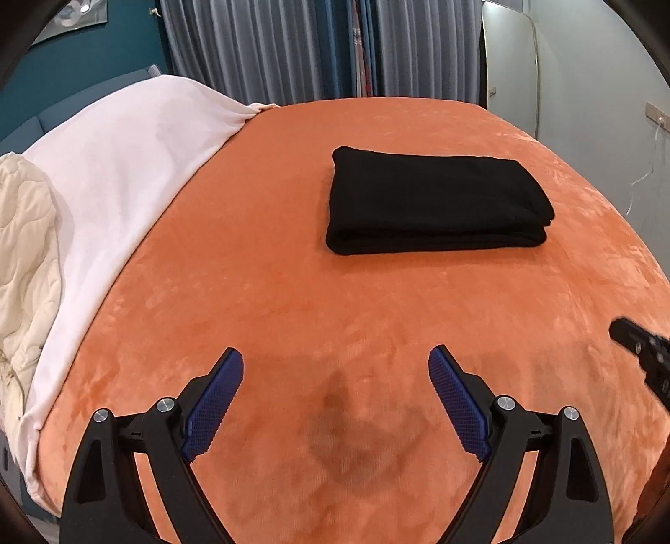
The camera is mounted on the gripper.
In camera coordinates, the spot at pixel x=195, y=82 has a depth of 29.2 in.
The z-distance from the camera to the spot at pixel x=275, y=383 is 8.2 in.
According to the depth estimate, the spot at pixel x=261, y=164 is 22.8 in from the camera.
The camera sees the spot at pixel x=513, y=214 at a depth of 9.8 in.
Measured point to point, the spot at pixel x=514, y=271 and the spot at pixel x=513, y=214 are 2.7 in apart.
